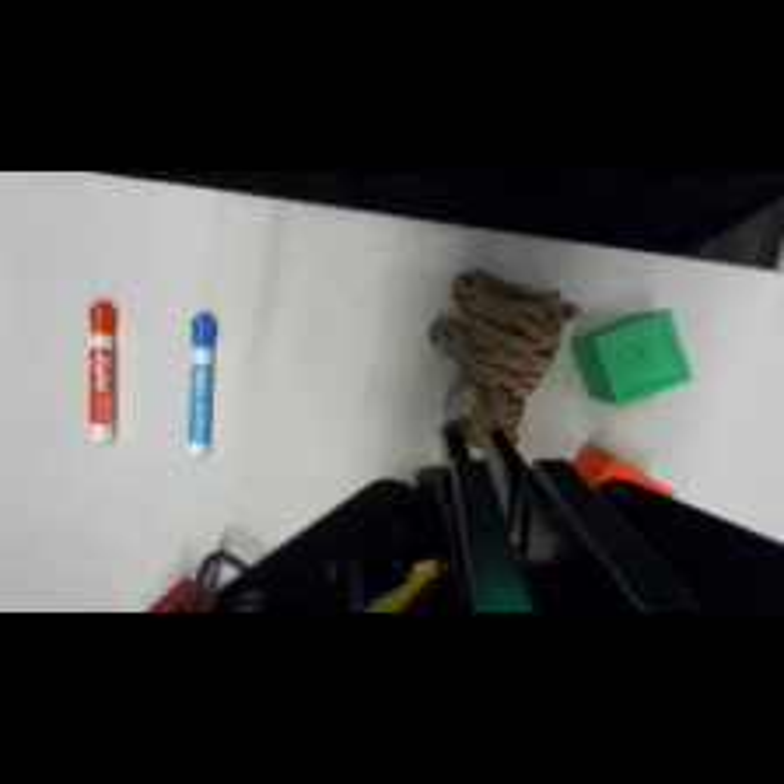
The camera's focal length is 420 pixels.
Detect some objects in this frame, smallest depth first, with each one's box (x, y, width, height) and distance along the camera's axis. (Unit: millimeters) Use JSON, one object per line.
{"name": "tiger plush toy", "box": [430, 273, 151, 175], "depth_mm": 312}
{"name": "green cube", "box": [574, 312, 119, 94], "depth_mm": 319}
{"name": "orange block", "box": [574, 444, 102, 53], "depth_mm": 345}
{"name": "blue marker", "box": [189, 315, 28, 143], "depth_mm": 367}
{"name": "red marker", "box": [91, 301, 28, 143], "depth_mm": 371}
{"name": "red object", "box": [91, 301, 28, 35], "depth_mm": 371}
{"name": "red object", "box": [91, 350, 25, 74], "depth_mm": 374}

